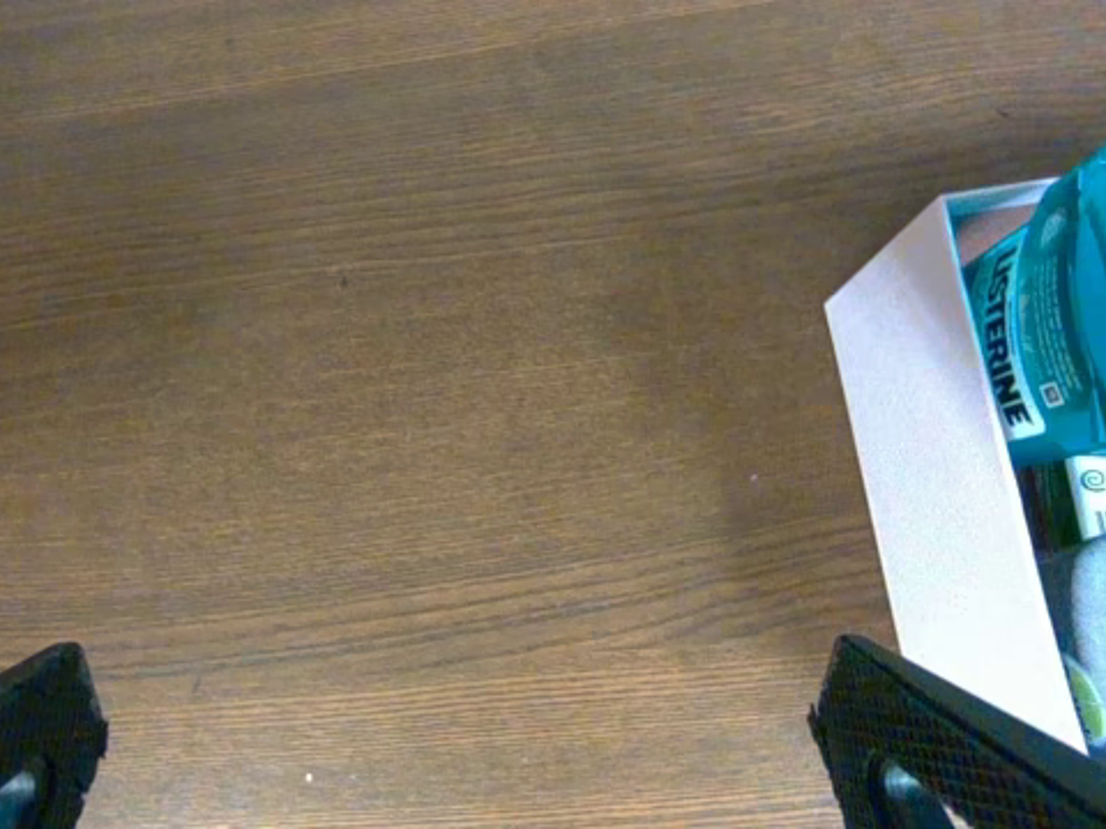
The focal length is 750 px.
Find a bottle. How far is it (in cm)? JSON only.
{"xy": [1086, 286], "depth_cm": 17.9}
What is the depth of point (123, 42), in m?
0.379
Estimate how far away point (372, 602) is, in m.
0.307
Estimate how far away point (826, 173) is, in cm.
32.3
